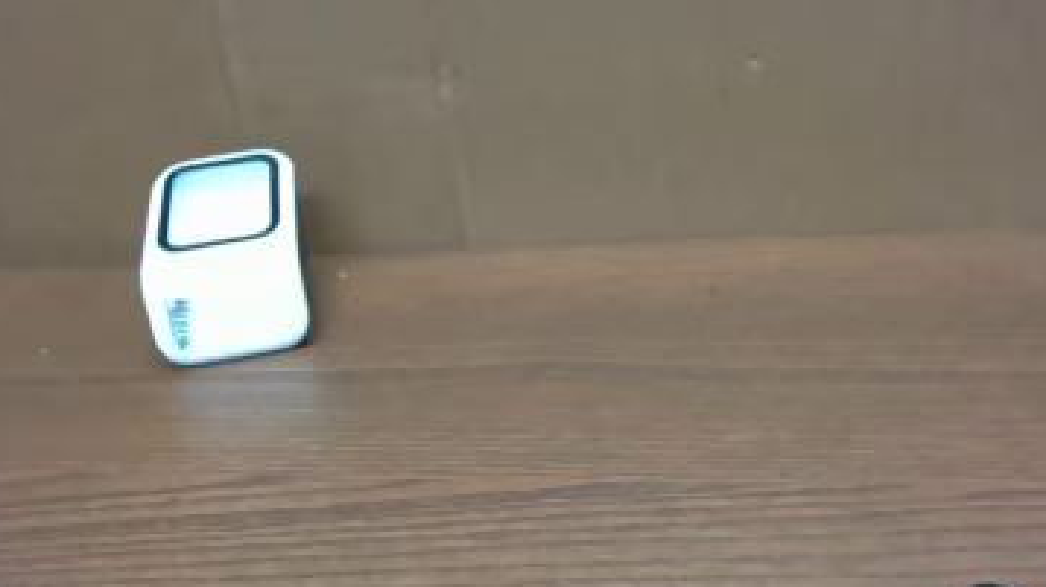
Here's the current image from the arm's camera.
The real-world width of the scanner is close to 9 cm.
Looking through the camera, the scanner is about 54 cm away.
